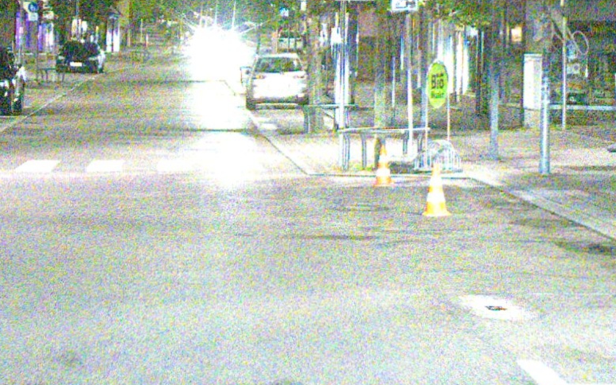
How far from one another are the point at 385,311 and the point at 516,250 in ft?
17.8

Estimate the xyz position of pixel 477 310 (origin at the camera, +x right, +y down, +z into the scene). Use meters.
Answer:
(1.06, 0.74, 17.29)

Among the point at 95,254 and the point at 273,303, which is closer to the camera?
the point at 273,303

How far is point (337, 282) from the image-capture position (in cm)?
1943

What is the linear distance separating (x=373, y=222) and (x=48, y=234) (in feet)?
11.1

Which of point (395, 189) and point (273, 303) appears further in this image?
point (395, 189)

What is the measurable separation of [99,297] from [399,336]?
308 centimetres

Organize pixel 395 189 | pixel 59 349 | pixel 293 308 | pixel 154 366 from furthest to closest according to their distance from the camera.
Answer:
pixel 395 189 > pixel 293 308 > pixel 59 349 > pixel 154 366

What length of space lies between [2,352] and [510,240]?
9.62 m

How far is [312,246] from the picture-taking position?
23.0 meters

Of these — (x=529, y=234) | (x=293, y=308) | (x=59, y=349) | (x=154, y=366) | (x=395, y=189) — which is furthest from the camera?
(x=395, y=189)

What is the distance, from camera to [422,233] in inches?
966

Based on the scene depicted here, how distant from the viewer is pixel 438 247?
22793mm

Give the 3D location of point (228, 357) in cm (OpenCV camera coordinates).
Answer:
(-42, 86, 1440)

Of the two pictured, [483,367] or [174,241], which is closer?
[483,367]

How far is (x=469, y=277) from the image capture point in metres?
19.8

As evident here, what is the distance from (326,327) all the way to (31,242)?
7746 millimetres

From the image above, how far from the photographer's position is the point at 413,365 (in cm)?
1411

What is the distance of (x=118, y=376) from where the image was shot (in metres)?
13.7

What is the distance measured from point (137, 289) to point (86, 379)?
204 inches

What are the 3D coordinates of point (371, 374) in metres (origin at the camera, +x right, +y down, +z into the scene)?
(0.32, 0.91, 13.75)

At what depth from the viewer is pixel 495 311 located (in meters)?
17.0

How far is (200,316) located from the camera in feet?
55.0
